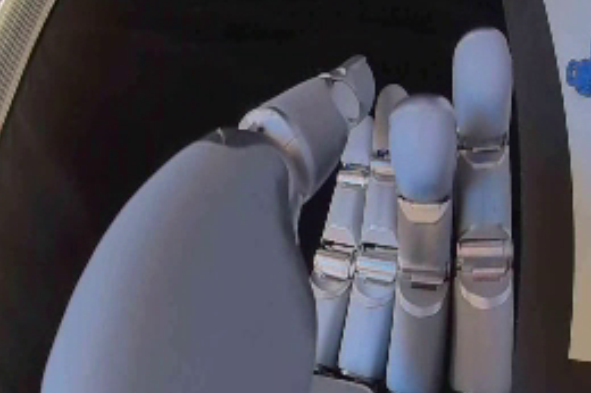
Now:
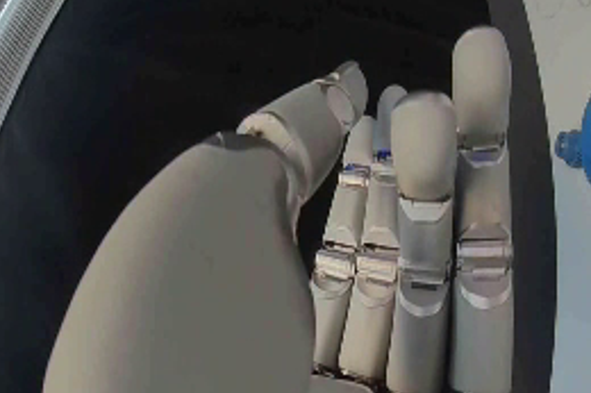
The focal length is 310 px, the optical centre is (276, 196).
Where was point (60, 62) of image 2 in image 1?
[62, 47]
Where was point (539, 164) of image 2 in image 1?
[550, 95]
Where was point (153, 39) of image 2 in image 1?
[155, 15]
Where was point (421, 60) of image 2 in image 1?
[426, 19]
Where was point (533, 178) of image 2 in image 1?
[545, 114]
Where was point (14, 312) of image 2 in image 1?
[28, 298]
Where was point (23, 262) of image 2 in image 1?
[35, 248]
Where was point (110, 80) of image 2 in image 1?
[113, 59]
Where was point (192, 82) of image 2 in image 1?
[196, 53]
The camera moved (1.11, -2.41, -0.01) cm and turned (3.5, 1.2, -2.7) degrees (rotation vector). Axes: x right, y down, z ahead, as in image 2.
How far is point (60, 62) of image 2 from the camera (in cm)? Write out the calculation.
Match in image 1: (62, 47)
Lens distortion: too large to triangulate
Depth ≈ 100.3 cm
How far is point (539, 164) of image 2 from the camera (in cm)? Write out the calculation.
Match in image 1: (550, 95)
Lens distortion: too large to triangulate
Depth ≈ 23.7 cm
